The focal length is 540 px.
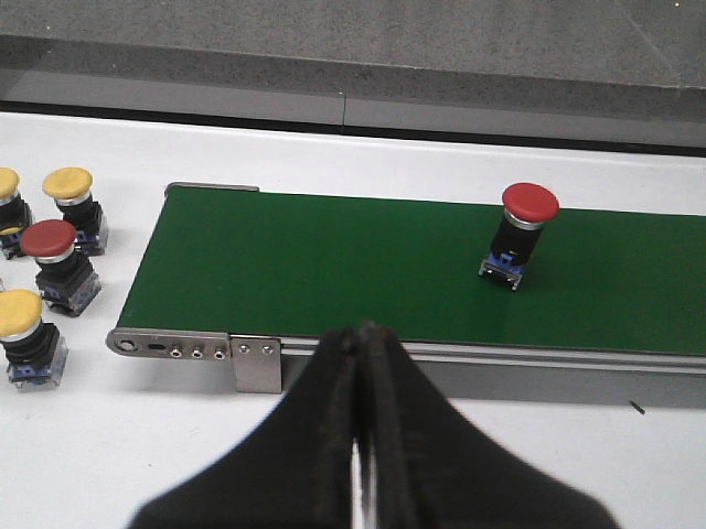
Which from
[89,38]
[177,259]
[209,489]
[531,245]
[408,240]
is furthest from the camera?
[89,38]

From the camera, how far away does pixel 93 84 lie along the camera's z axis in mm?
617

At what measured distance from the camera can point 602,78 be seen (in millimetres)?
605

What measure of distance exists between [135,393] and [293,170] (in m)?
0.292

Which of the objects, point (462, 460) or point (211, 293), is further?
point (211, 293)

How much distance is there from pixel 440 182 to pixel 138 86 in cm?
35.9

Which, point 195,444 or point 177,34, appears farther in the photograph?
point 177,34

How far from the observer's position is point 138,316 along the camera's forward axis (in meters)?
0.366

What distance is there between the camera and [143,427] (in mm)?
383

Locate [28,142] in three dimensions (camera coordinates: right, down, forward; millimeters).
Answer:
(-357, -107, 598)

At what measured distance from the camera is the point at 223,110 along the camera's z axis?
64.0cm

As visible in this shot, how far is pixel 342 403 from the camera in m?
0.087

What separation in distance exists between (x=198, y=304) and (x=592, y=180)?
18.61 inches

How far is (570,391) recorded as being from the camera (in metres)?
0.428

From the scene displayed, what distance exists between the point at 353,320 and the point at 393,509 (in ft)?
1.018

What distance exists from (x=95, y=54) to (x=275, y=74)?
0.192 meters

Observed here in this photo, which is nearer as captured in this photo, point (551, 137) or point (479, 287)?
point (479, 287)

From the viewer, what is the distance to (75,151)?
1.949 ft

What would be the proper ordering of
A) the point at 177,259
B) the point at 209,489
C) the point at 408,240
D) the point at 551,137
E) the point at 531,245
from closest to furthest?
the point at 209,489 < the point at 531,245 < the point at 177,259 < the point at 408,240 < the point at 551,137

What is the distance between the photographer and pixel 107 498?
349 millimetres

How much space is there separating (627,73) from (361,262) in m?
0.422

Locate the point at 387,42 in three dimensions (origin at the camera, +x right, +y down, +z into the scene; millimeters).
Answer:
(39, -229, 629)

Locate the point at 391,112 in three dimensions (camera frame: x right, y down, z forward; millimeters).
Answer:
(44, -150, 638)
